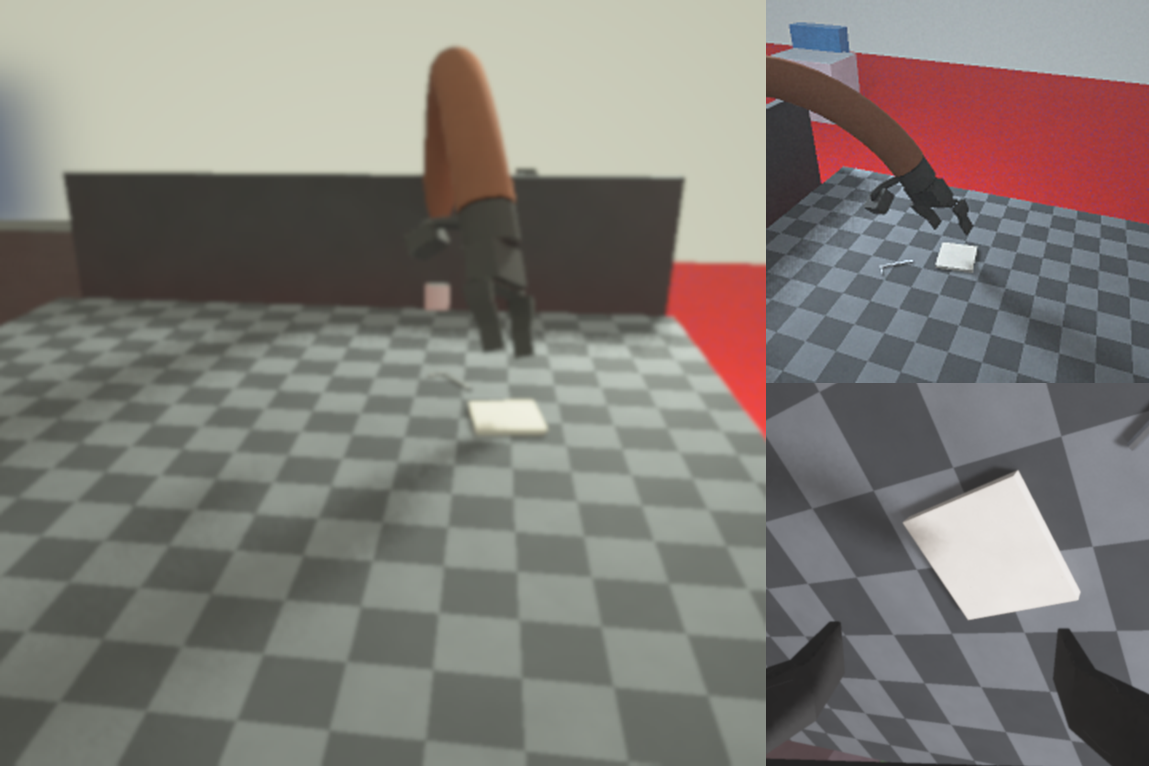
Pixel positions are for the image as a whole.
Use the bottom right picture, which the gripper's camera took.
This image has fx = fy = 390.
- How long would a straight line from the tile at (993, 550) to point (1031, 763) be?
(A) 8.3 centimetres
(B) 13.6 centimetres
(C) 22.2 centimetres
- C
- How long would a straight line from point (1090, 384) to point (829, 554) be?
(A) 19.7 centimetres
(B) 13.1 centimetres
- A
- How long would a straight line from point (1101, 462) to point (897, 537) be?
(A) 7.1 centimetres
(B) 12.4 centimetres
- B
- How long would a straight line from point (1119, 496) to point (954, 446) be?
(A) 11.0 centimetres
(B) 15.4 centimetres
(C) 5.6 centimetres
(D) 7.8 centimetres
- D
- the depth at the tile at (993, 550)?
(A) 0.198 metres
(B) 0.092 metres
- A
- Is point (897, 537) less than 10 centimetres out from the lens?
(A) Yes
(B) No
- B
